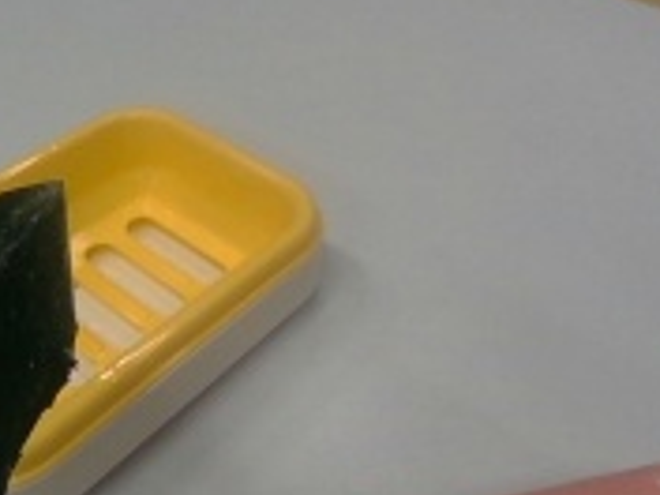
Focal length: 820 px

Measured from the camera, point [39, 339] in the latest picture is 8.3cm away.
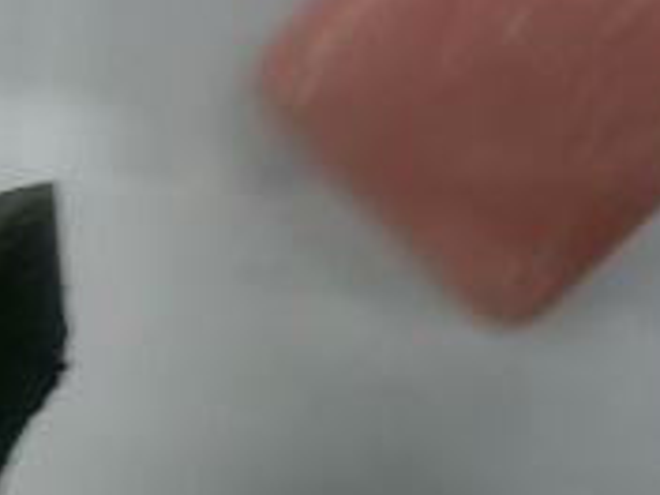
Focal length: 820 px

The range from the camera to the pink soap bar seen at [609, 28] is 9.9cm.
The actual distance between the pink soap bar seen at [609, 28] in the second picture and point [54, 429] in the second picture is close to 11.8cm.
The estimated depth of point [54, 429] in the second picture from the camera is 15.3cm.
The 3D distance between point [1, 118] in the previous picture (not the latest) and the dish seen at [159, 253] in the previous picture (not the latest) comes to 11.8cm.
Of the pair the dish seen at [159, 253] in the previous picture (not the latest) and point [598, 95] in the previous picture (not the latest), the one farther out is point [598, 95] in the previous picture (not the latest).
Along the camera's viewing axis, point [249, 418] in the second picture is 15.0cm out.
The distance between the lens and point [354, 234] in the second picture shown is 13.9cm.
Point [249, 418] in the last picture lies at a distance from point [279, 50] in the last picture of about 7.2cm.
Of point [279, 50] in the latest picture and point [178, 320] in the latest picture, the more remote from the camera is point [178, 320] in the latest picture.
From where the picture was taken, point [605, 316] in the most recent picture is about 14.0cm away.
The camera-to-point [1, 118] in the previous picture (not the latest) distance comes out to 33.2cm.
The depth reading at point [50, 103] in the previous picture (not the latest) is 34.1cm.
